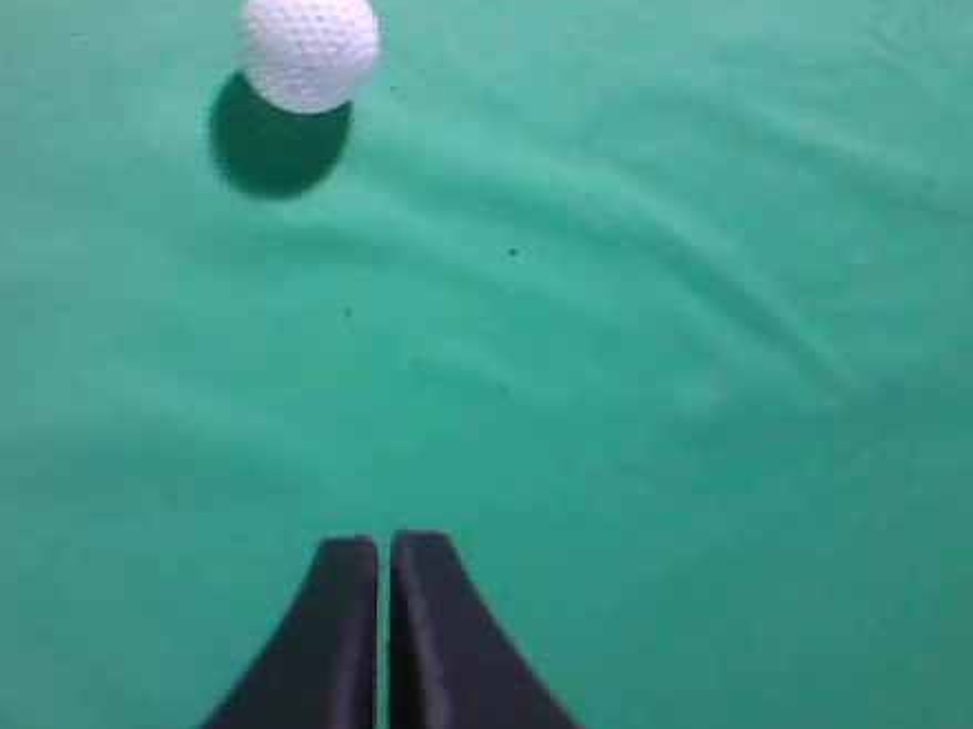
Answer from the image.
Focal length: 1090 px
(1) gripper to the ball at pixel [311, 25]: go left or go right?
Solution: The answer is left.
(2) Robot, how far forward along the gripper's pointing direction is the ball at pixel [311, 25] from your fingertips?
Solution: I'd say 19.3 centimeters.
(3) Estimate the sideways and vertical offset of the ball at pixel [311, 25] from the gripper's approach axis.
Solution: Move 1.9 centimeters left and 4.6 centimeters up.
